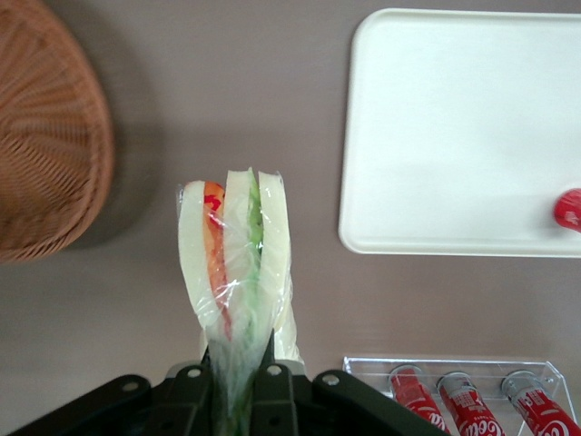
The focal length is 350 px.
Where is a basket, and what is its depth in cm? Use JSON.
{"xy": [57, 150], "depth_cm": 38.6}
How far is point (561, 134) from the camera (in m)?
0.394
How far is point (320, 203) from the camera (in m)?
0.425
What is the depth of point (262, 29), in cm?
35.7
